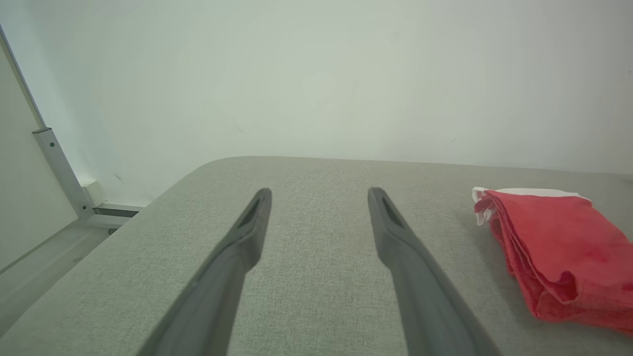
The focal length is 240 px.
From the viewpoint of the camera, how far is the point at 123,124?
29.14 inches

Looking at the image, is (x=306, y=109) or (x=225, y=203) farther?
(x=306, y=109)

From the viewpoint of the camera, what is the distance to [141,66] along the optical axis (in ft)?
2.132

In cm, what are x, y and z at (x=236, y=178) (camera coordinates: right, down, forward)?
(-14.6, -1.9, 45.0)

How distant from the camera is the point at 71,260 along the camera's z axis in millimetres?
821

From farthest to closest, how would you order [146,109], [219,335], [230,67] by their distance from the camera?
1. [146,109]
2. [230,67]
3. [219,335]

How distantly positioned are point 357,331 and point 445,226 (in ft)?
0.575

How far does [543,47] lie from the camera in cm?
51.1

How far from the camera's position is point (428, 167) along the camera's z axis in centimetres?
46.1

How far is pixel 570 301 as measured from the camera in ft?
0.554

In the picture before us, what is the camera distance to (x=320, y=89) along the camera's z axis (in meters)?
0.617

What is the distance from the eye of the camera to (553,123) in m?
0.581

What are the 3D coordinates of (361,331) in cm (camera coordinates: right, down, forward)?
(3.9, 12.2, 20.4)

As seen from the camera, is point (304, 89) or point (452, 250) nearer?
point (452, 250)

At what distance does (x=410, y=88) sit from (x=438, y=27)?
0.136m

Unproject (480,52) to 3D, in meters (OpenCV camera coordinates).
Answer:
(0.378, -0.311, 0.533)

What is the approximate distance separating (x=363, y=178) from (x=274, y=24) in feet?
1.426

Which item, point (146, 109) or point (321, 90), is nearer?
point (321, 90)

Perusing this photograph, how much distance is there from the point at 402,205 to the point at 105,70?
2.881 ft

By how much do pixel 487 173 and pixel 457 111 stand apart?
23.7 centimetres

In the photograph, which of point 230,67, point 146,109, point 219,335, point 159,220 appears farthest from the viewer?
point 146,109

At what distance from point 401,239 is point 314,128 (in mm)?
610

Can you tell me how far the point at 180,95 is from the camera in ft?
2.208
